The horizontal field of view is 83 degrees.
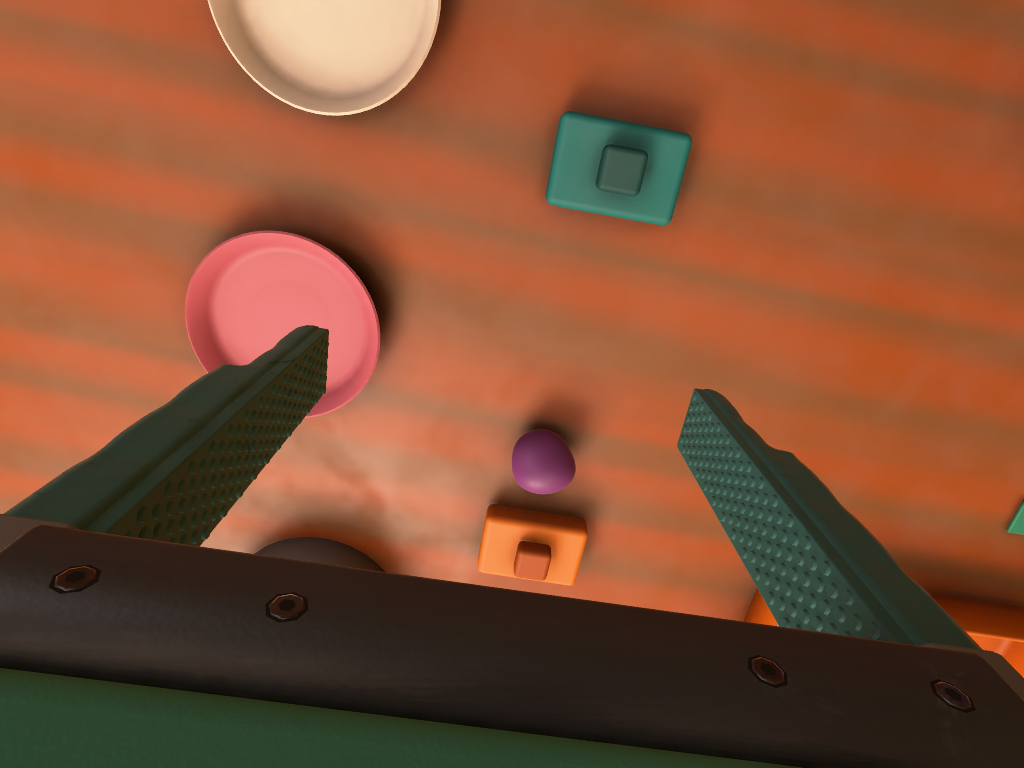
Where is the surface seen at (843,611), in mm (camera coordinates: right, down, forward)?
(63, 44, 111)

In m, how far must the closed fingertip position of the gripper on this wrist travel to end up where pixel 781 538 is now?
0.102

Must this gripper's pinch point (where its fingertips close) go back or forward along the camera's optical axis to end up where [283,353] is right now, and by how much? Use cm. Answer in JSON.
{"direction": "back", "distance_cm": 3.8}

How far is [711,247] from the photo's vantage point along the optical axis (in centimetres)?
30.1

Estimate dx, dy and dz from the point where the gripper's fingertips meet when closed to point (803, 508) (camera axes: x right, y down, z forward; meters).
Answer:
(0.069, 0.027, -0.072)

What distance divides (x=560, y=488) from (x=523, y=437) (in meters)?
0.034

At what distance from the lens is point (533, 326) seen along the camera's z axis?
12.48 inches

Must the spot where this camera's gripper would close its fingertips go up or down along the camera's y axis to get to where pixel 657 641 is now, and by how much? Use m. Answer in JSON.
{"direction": "down", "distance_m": 0.030}

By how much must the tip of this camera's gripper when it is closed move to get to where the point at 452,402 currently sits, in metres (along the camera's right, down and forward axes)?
(-0.033, 0.009, 0.126)

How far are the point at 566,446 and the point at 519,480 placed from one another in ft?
0.105

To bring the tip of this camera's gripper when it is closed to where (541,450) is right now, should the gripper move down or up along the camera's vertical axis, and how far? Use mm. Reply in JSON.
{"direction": "down", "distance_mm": 34}

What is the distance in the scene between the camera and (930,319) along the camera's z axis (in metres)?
0.313

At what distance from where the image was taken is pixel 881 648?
79 millimetres

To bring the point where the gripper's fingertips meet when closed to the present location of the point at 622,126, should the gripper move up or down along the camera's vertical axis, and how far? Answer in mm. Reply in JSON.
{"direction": "up", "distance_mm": 119}

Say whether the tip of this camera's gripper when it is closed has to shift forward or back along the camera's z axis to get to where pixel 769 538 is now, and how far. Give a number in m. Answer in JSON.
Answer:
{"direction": "back", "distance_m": 0.066}

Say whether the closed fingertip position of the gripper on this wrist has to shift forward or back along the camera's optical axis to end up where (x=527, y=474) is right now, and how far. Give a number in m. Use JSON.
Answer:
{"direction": "forward", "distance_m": 0.106}

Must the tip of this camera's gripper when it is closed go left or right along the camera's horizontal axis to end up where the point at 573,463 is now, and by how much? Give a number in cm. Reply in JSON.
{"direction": "right", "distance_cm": 3.5}

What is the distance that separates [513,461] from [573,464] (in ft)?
0.109

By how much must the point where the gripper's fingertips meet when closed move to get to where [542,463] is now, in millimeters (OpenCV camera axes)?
(17, 41, 104)

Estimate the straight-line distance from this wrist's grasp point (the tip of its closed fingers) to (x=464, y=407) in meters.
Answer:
0.130
